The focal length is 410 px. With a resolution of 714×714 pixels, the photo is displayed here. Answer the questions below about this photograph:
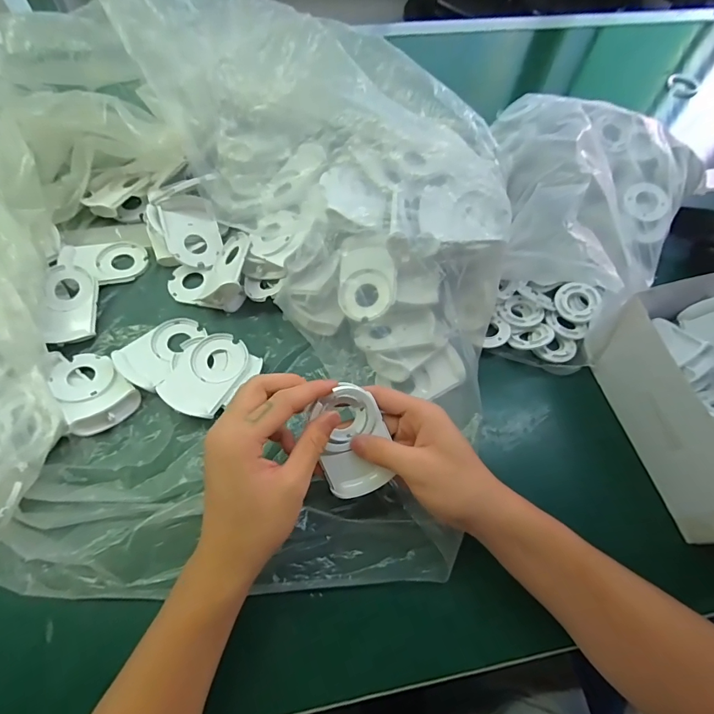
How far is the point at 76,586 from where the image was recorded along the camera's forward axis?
12.00 inches

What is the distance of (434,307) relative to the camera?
402 mm

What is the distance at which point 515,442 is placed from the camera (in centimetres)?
38.1

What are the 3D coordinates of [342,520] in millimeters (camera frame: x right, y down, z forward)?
(-12, 132, 327)

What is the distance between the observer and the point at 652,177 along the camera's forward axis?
429 mm

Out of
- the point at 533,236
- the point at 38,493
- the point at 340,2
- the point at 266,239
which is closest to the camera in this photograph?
the point at 38,493

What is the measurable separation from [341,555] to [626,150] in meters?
0.496

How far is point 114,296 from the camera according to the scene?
43.7 cm

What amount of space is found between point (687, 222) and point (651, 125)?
0.434 ft

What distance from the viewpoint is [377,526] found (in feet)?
1.085

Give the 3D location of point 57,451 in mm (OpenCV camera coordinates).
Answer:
(-261, 83, 354)

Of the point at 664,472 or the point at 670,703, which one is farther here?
the point at 664,472

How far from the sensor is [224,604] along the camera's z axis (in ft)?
0.794

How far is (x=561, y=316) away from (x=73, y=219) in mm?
569

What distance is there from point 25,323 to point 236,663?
32.2cm

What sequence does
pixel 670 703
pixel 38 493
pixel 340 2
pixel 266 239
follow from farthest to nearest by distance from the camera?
pixel 340 2 > pixel 266 239 > pixel 38 493 > pixel 670 703

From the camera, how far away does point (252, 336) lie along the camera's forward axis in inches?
16.50

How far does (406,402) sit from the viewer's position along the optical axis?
0.303 metres

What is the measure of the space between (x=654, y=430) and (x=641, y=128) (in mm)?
326

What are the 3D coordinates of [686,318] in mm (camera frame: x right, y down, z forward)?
(302, -36, 373)

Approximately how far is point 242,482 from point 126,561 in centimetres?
14.4
